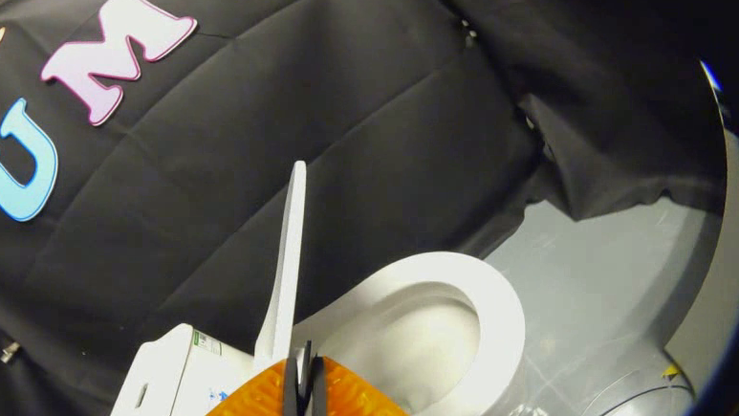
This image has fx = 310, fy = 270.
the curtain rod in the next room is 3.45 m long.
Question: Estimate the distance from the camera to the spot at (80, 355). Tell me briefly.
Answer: Depth: 56.5 centimeters.

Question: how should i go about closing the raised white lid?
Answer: push its top edge over and lower it gently

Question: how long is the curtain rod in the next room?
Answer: the curtain rod in the next room is 3.45 m long.

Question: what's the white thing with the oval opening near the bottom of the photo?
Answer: a toilet

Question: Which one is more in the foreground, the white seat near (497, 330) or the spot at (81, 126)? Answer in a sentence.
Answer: The white seat near (497, 330) is the nearer one.

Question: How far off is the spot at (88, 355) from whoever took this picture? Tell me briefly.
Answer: About 58.1 centimeters.

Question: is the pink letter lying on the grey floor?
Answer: no, it's on the black fabric

